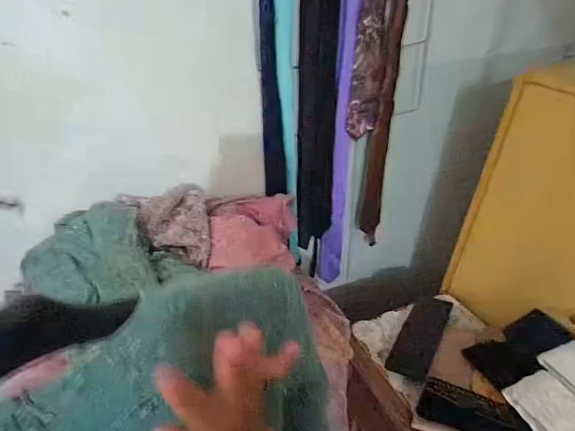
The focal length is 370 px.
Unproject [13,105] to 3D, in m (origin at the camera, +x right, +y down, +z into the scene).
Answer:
(-0.603, -0.241, 0.784)

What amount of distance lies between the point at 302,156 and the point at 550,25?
0.71m

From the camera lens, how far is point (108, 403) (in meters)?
0.23

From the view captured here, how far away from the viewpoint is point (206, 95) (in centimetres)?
102.8

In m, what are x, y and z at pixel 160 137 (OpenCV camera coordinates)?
(-0.349, -0.210, 0.998)

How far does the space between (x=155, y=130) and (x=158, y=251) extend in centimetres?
39.8

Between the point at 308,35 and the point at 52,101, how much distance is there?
1.986ft

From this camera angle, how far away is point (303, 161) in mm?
991

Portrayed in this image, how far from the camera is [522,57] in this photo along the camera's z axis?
107.9cm

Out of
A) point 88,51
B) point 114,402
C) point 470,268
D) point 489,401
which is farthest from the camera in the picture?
point 470,268

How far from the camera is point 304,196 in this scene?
1.04 m

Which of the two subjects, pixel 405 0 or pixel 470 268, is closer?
pixel 405 0

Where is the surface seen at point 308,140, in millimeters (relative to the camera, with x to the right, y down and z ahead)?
(48, -189, 963)

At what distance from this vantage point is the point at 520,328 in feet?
2.74

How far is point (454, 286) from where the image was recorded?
1.15 meters

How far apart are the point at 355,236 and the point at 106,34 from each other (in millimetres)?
879

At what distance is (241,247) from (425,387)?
0.50 metres

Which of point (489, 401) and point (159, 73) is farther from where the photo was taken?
point (159, 73)

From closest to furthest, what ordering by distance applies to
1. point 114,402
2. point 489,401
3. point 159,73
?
point 114,402 < point 489,401 < point 159,73

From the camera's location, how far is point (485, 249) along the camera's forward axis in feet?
3.50

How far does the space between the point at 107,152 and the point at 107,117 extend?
0.09m

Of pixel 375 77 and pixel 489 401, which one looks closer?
pixel 489 401

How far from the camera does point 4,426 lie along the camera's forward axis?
184 mm
